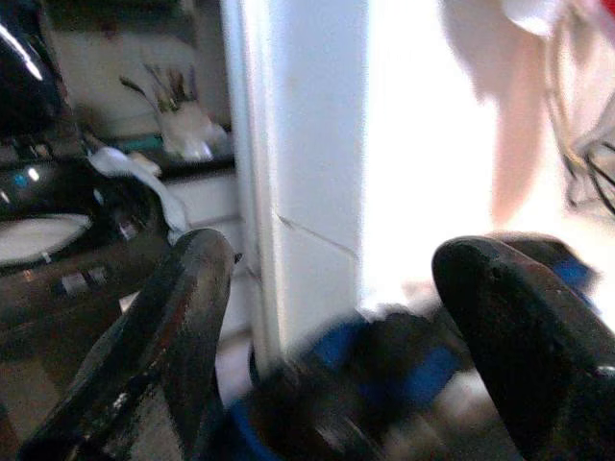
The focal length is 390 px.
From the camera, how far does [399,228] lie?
34.3 centimetres

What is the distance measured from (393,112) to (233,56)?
0.181 meters

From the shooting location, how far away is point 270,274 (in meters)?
0.432

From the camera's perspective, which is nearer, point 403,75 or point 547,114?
point 403,75

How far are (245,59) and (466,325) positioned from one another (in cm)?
34.7

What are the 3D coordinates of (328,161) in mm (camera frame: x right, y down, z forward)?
(17, -52, 316)

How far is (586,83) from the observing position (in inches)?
16.67

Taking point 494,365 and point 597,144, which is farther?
point 597,144

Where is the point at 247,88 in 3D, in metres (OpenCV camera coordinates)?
(-0.057, -0.132, 0.374)

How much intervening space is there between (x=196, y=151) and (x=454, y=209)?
0.849 metres

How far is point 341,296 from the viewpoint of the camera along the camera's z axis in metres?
0.340

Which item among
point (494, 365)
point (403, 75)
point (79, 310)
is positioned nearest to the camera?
point (494, 365)

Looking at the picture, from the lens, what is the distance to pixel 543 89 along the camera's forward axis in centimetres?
40.6

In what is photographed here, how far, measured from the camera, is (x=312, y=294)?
0.377 meters

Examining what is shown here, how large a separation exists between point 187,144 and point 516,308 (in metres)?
1.103

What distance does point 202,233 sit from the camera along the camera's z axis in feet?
0.316

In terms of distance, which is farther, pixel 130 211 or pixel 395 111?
pixel 130 211

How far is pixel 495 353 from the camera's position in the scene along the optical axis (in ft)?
0.257

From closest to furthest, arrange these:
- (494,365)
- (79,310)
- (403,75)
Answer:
(494,365) → (403,75) → (79,310)

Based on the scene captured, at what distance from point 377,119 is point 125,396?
269 millimetres

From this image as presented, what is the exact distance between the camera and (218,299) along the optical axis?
8.6 cm

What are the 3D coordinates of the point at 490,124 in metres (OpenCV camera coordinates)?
(0.177, -0.098, 0.373)
